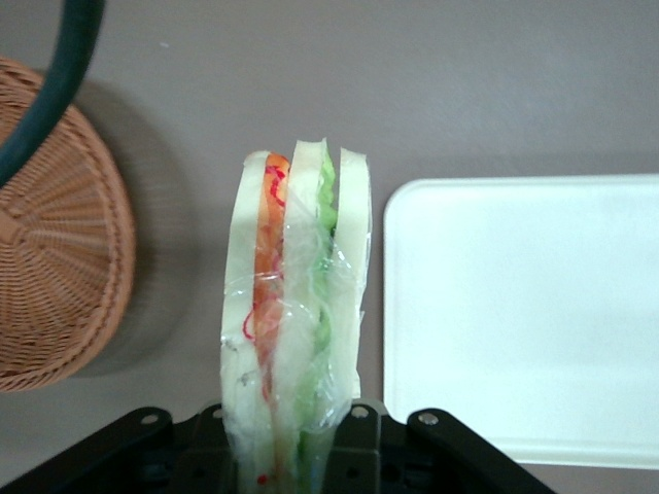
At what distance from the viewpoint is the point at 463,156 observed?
0.337m

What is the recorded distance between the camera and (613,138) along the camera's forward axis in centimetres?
32.3

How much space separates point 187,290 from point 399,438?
0.321m

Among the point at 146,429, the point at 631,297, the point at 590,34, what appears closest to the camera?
the point at 146,429

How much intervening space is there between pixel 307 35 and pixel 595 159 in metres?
0.259

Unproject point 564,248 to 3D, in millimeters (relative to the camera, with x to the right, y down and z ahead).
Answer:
(200, -3, 342)

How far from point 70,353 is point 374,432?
342 mm

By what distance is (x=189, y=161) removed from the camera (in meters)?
0.358

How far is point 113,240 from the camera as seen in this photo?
0.314m

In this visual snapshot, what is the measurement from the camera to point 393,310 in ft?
1.199

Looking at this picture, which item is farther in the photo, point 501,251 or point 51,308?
point 51,308

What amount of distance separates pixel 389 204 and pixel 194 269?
0.192 metres

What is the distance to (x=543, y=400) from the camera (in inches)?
14.60

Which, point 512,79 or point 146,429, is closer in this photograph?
point 146,429

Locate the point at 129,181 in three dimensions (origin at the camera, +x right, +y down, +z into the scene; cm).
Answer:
(-18.7, -6.5, 36.7)

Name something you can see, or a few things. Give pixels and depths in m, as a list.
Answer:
- tray [525,319]: 0.358 m
- sandwich [296,319]: 0.103 m

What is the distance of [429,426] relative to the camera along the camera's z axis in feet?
0.328

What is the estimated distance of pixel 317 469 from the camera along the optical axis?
89 mm
